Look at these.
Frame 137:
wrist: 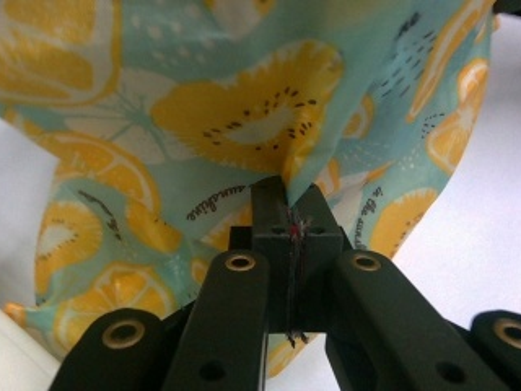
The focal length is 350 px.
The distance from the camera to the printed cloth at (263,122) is ten centimetres.
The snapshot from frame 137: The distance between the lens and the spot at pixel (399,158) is fourteen centimetres.
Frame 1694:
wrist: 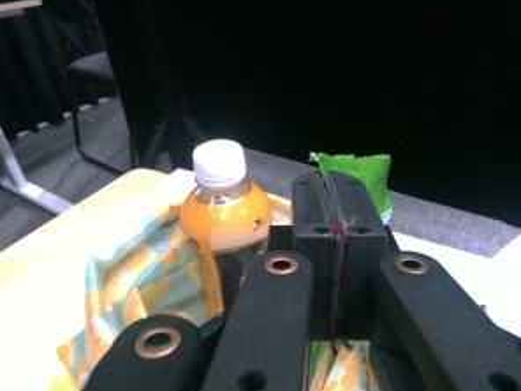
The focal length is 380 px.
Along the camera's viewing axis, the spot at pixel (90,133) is two hundred ten centimetres out.
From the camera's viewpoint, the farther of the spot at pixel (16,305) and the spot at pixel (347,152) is the spot at pixel (347,152).
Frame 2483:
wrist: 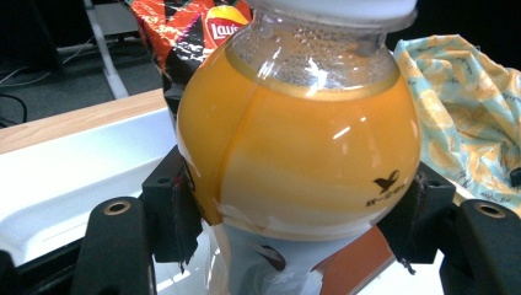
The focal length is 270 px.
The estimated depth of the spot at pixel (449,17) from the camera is one hundred thirteen centimetres.
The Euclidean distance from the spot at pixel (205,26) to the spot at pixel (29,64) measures one hundred sixty-seven centimetres.
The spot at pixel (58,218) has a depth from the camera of twenty-four centimetres.
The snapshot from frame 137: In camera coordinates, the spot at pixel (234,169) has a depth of ten centimetres.
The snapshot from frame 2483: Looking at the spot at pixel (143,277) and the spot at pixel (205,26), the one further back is the spot at pixel (205,26).
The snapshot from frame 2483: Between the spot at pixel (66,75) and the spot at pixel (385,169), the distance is one hundred ninety-three centimetres.
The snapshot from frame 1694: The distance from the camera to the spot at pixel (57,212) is one hundred forty-eight centimetres.
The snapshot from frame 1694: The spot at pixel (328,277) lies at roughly eight centimetres from the camera.
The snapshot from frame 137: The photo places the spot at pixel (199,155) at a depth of ten centimetres.
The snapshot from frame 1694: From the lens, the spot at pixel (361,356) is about twenty-eight centimetres away.
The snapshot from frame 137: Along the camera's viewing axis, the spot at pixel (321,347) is sixteen centimetres out.
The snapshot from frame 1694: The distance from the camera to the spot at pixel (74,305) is thirty-six centimetres.
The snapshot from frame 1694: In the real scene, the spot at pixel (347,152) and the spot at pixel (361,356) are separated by one hundred six centimetres, point to point.
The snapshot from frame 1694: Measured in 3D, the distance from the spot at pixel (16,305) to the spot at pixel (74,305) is five centimetres.
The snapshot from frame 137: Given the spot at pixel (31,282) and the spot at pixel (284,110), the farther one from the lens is the spot at pixel (31,282).
